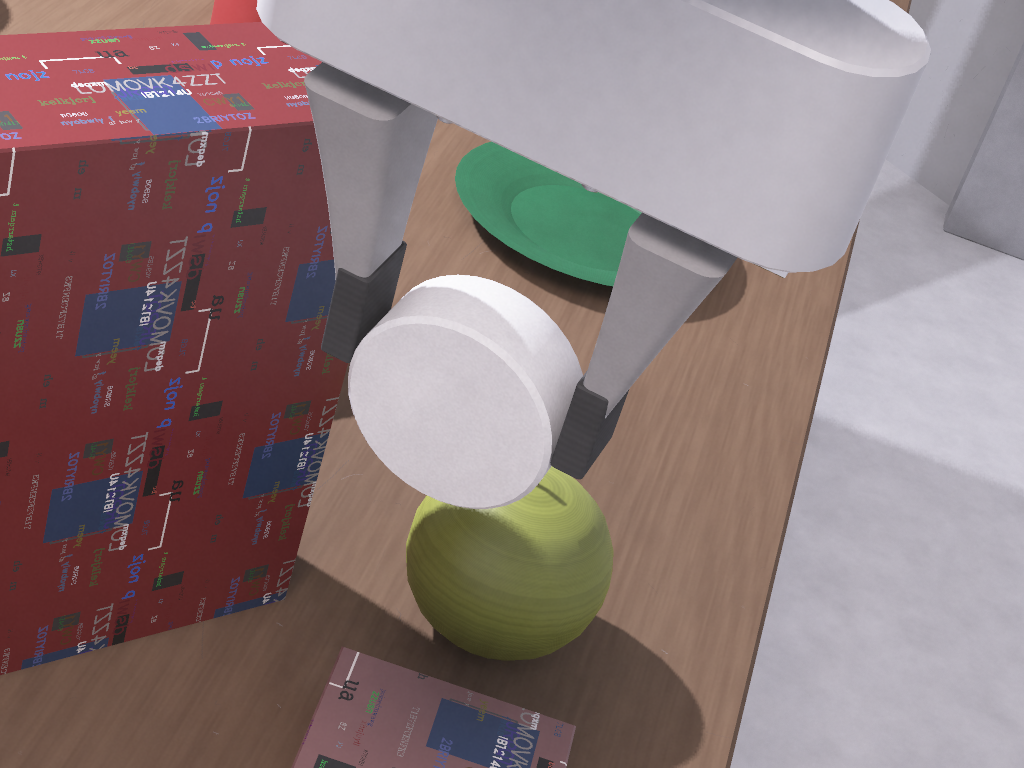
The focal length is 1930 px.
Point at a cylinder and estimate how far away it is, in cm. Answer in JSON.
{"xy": [464, 391], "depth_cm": 44.1}
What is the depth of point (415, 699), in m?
0.65
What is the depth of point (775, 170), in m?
0.37
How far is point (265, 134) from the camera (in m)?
0.57
